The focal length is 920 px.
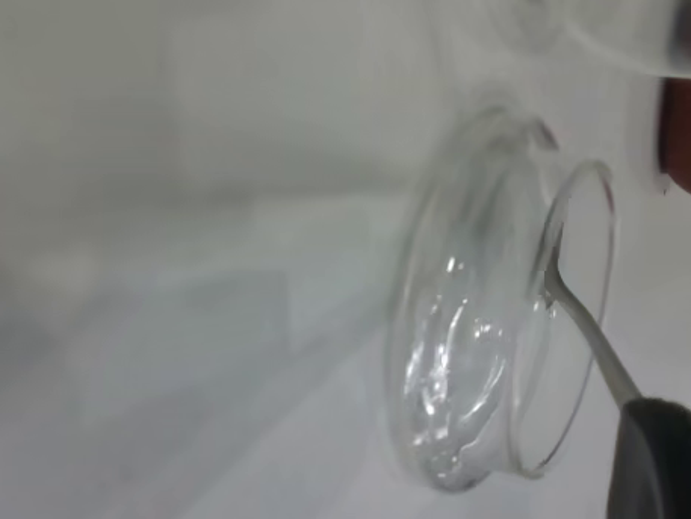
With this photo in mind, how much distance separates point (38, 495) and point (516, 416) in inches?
7.20

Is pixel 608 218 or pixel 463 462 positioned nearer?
pixel 463 462

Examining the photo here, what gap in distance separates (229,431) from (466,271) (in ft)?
0.290

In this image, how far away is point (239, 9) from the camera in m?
0.125

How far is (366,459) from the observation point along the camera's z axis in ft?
0.614

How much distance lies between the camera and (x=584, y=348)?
326 millimetres

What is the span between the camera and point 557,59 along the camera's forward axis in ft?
0.797

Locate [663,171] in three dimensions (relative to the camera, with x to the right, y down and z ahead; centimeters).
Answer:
(13.4, -3.7, 39.2)

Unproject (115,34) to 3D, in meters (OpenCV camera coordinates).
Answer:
(-0.026, -0.026, 0.106)

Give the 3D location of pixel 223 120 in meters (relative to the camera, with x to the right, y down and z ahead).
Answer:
(-0.017, -0.019, 0.126)

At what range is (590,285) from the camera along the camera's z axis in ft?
1.052

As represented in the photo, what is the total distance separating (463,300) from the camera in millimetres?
215

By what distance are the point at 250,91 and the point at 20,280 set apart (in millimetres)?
45

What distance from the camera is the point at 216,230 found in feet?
0.425

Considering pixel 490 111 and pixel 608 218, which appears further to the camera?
pixel 608 218

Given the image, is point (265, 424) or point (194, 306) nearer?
point (194, 306)

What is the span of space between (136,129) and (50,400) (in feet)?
0.110

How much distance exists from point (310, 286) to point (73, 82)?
2.46 inches

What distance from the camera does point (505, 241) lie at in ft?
0.765

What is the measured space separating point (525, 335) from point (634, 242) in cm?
12.8

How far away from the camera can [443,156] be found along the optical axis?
191mm

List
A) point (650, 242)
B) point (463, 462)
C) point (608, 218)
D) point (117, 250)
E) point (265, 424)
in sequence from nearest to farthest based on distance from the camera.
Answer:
point (117, 250)
point (265, 424)
point (463, 462)
point (608, 218)
point (650, 242)

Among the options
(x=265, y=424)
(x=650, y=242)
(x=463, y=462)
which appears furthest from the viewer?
(x=650, y=242)
